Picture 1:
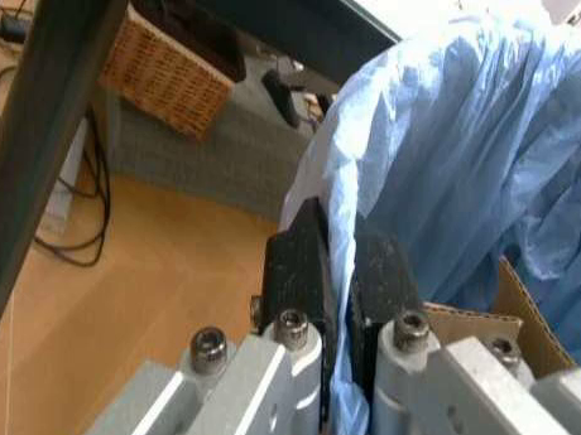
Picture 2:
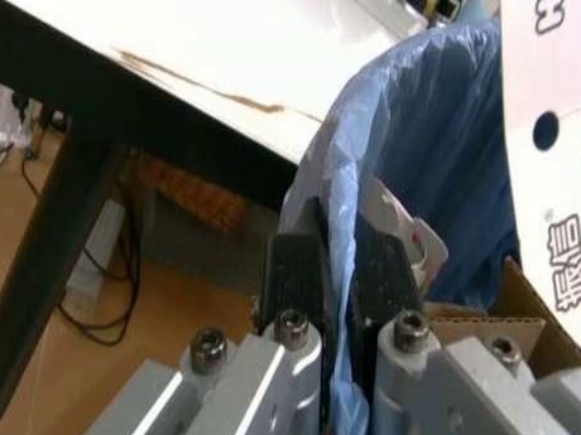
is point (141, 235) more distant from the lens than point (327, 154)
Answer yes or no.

yes

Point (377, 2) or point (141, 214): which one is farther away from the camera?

point (141, 214)

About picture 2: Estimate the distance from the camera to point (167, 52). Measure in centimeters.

24.6

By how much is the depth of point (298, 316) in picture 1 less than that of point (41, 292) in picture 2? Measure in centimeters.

26.6

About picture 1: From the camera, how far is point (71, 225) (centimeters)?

90.0

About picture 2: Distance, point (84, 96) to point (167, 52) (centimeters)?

5.1

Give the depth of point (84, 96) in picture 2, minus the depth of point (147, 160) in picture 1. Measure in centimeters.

-84.2

